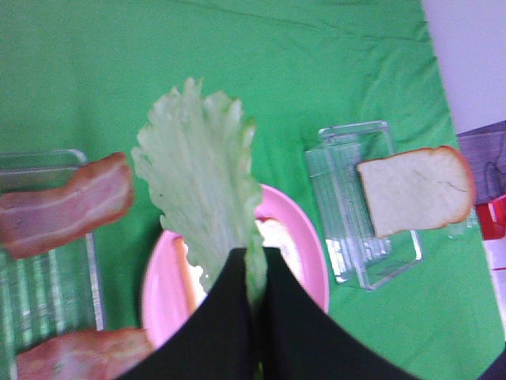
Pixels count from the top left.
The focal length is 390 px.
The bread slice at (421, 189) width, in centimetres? ~13.5 cm
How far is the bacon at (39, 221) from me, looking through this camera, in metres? ~0.293 m
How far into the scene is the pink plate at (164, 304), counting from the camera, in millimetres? ~340 mm
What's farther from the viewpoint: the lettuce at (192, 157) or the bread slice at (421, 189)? the bread slice
